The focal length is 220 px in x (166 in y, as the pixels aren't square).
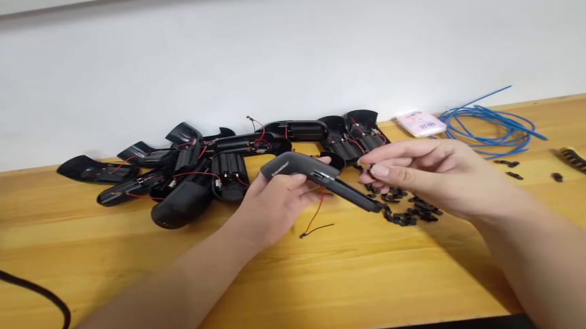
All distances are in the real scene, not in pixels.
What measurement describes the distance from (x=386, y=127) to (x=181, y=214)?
42.7 centimetres

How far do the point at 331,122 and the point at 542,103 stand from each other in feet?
1.446

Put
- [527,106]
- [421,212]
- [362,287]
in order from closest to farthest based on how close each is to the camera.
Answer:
1. [362,287]
2. [421,212]
3. [527,106]

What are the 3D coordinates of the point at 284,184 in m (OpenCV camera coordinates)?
(-0.008, 0.024, 0.202)

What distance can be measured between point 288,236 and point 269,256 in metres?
0.041

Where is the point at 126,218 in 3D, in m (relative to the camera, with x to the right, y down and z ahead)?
(-0.261, 0.113, 0.325)

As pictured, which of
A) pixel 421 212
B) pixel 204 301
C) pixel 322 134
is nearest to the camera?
pixel 204 301

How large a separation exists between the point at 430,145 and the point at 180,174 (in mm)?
335

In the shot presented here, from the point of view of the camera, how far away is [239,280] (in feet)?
0.835

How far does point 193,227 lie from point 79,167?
11.66 inches

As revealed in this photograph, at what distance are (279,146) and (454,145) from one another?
0.282m

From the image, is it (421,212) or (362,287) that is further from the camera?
(421,212)

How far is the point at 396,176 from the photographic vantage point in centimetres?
19.5

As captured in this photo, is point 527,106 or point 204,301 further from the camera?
point 527,106

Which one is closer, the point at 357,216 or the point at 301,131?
the point at 357,216

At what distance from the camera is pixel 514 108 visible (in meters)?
0.462

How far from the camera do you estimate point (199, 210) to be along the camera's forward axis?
313mm

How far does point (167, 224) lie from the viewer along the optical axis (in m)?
0.285

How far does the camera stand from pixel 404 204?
317 mm

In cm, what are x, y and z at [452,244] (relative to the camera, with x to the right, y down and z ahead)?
(19.6, 13.0, 27.6)

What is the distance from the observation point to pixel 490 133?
420 millimetres

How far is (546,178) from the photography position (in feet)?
1.113

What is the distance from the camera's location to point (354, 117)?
0.439 m
